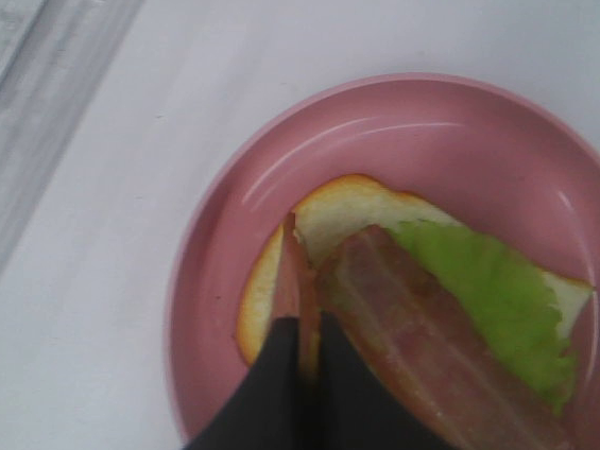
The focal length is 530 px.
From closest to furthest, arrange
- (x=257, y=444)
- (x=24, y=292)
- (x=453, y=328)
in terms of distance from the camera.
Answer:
(x=257, y=444)
(x=453, y=328)
(x=24, y=292)

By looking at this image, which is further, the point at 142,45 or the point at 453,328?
the point at 142,45

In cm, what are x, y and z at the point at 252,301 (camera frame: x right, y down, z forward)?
(-2.0, 3.2, 21.9)

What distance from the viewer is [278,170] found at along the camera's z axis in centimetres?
24.4

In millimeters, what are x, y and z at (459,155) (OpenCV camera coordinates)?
(76, -33, 255)

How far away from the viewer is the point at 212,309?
0.232 metres

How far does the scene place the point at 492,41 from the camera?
26.1cm

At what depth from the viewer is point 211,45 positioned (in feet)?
0.825

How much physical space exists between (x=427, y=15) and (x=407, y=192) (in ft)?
0.309

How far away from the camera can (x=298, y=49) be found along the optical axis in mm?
254

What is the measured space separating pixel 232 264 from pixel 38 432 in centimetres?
11.0

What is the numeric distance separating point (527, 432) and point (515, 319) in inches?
1.71

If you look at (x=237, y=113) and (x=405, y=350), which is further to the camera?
(x=237, y=113)

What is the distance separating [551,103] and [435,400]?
153 mm

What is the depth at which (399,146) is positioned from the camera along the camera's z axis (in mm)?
254

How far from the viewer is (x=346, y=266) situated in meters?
0.214

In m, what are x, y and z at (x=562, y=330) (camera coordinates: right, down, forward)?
(0.109, 0.044, 0.225)

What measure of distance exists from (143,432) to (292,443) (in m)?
0.185

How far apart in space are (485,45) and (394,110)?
63 mm

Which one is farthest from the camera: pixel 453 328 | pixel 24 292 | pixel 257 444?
pixel 24 292

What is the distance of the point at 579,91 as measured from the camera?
0.262 metres

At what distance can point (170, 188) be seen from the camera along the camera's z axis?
24.4 cm
